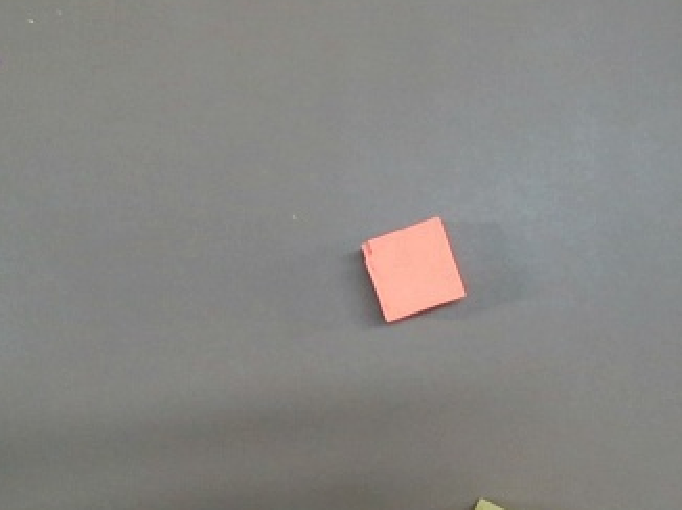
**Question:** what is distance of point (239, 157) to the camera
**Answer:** About 64.2 cm

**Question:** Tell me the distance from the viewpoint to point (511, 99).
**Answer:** About 62.4 cm

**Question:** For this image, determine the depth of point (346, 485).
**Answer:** About 62.4 cm

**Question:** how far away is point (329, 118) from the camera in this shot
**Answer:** About 63.7 cm

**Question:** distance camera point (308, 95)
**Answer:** About 63.9 cm

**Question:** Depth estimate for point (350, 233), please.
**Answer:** About 63.2 cm

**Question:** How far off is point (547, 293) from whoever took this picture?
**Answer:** About 61.5 cm

